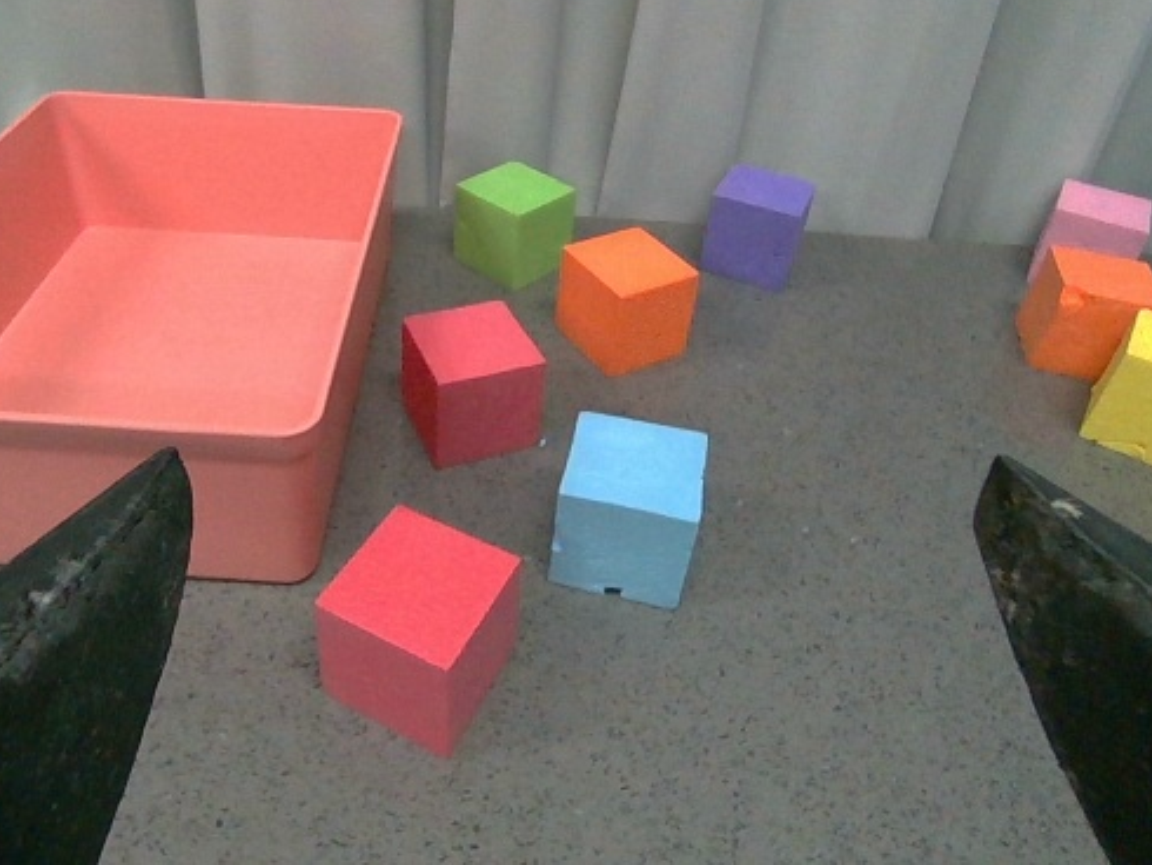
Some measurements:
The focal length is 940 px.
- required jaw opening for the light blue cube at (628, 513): 2.3 inches
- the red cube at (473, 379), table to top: 2.5 inches
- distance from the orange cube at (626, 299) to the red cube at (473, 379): 4.7 inches
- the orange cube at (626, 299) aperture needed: 3.3 inches
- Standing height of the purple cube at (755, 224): 2.6 inches
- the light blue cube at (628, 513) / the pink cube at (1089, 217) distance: 18.0 inches
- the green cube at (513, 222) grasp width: 3.3 inches
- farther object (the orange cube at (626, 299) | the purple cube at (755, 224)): the purple cube
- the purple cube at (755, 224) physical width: 2.5 inches
